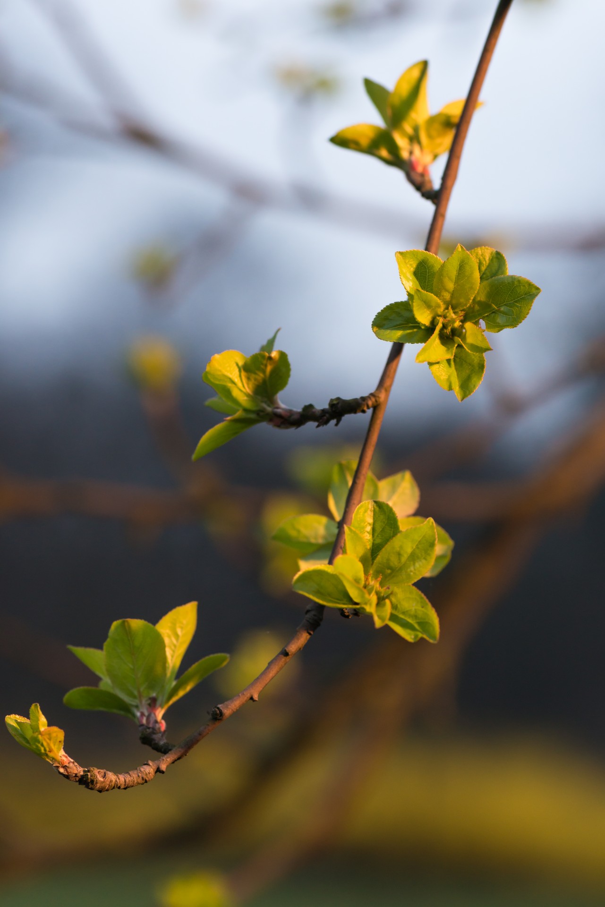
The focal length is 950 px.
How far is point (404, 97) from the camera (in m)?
0.32
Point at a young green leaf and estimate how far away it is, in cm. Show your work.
Position in the image: (135, 659)
Endpoints: (129, 620), (142, 704)
Size in the image = √((142 − 129)² + (704 − 620)²) = 85 px
Real size ≈ 2.3 cm
Distance = focal length × real size / size in the image = 950 × 2.3 / 85 = 25.7 cm
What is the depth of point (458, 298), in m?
0.26
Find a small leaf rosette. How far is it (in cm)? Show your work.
Position in the image: (371, 554)
Endpoints: (328, 503), (438, 621)
Size in the image = √((438 − 328)² + (621 − 503)²) = 161 px
Real size ≈ 4.1 cm
Distance = focal length × real size / size in the image = 950 × 4.1 / 161 = 24.2 cm
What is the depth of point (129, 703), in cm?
26.7
